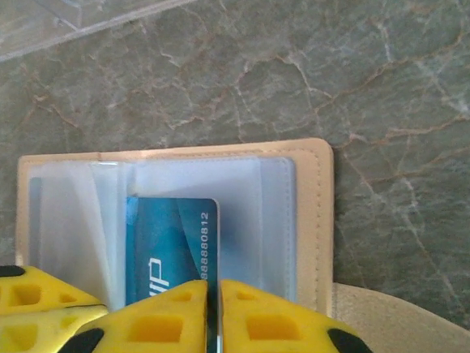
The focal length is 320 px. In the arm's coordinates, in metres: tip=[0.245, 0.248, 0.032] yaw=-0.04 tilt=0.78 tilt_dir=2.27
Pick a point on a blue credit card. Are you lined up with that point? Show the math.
Blue credit card: at (172, 233)
Spot straight below the gripper: (242, 283)
Gap right in the image ~ -0.018 m
Gap up in the image ~ 0.017 m
Image right, in the arm's axes = (cos(yaw), sin(yaw)) = (cos(-0.04), sin(-0.04)) = (0.999, -0.040)
Image up, in the arm's axes = (-sin(yaw), cos(yaw)) = (0.040, 0.999)
Move = gap right * image right + gap up * image up = -0.018 * (0.999, -0.040) + 0.017 * (0.040, 0.999) = (-0.017, 0.018) m
Target = tip + move = (0.245, 0.248) + (-0.017, 0.018) = (0.228, 0.266) m
Length of the move = sqrt((-0.017)**2 + 0.018**2) = 0.025 m
Lined up (within 0.02 m)? 0.025 >= 0.02, so no
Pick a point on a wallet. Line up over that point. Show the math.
Wallet: at (271, 188)
Spot straight below the gripper: (242, 283)
Gap right in the image ~ 0.012 m
Gap up in the image ~ 0.032 m
Image right, in the arm's axes = (cos(yaw), sin(yaw)) = (cos(-0.04), sin(-0.04)) = (0.999, -0.040)
Image up, in the arm's axes = (-sin(yaw), cos(yaw)) = (0.040, 0.999)
Move = gap right * image right + gap up * image up = 0.012 * (0.999, -0.040) + 0.032 * (0.040, 0.999) = (0.013, 0.031) m
Target = tip + move = (0.245, 0.248) + (0.013, 0.031) = (0.258, 0.279) m
Length of the move = sqrt(0.013**2 + 0.031**2) = 0.034 m
Already lined up (within 0.02 m)? 0.034 >= 0.02, so no
